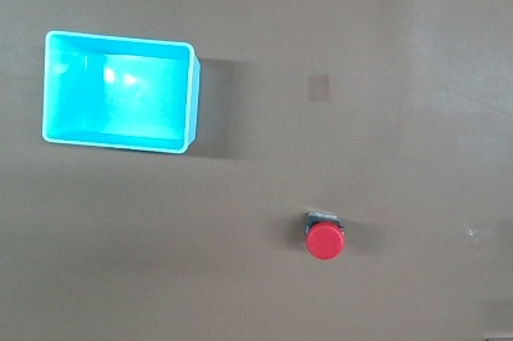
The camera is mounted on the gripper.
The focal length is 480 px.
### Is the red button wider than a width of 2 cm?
Yes.

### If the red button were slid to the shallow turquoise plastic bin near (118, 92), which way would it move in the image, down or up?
Up.

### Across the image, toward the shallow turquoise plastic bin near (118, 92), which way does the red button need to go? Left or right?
Left.

